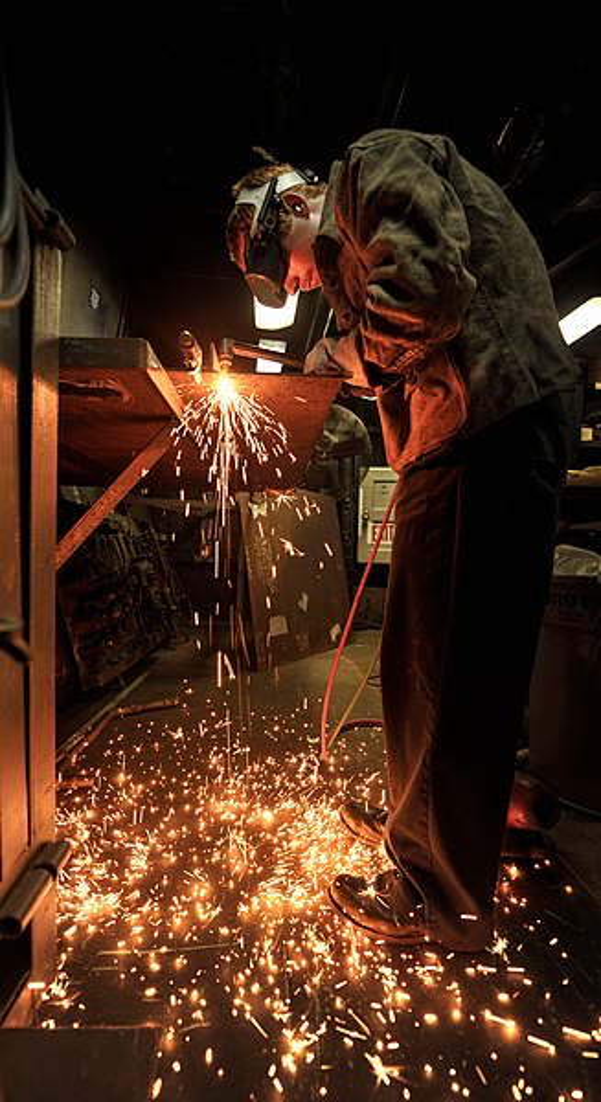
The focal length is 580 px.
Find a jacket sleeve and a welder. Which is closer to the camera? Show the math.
Jacket sleeve: pixel (403, 256), depth ≈ 99.5 cm
Welder: pixel (453, 487), depth ≈ 112.4 cm
Depths: 99.5 < 112.4
Closer to the camera: jacket sleeve
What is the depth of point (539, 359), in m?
1.078
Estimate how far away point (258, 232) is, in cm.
160.1
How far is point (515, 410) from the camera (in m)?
1.062
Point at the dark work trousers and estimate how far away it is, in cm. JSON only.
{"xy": [464, 652], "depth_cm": 109.2}
